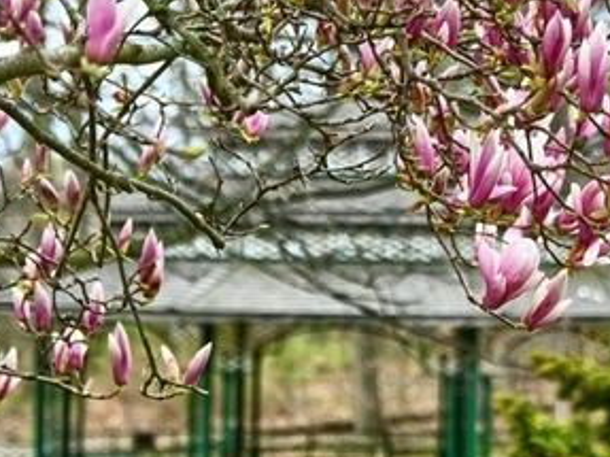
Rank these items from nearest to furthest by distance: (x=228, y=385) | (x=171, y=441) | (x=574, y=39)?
(x=574, y=39) < (x=228, y=385) < (x=171, y=441)

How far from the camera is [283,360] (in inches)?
1505

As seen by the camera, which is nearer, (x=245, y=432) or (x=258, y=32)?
(x=258, y=32)

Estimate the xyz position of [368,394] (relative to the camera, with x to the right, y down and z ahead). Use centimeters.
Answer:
(121, 315, 3155)

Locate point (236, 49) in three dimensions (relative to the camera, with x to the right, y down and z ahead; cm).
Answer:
(-14, -37, 347)

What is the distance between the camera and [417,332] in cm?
937

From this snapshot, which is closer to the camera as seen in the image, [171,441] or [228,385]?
[228,385]

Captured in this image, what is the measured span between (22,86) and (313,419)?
3166cm

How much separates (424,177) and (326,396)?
117 ft

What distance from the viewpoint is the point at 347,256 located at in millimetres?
18980

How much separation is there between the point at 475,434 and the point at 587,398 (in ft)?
38.3

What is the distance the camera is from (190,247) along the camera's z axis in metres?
19.5

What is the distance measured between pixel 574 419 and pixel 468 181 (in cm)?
513

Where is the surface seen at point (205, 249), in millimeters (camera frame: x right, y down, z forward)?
(-1212, 258, 20198)

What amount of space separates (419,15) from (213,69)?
0.44 m

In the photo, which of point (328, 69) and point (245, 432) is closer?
point (328, 69)

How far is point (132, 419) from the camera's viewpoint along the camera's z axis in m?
35.2

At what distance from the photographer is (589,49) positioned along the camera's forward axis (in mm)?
2663

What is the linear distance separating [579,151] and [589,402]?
488 centimetres

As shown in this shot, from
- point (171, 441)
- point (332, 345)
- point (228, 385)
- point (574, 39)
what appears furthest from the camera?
point (332, 345)

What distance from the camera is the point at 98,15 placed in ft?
7.30

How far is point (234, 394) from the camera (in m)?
19.6

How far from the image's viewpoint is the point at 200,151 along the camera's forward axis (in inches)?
115
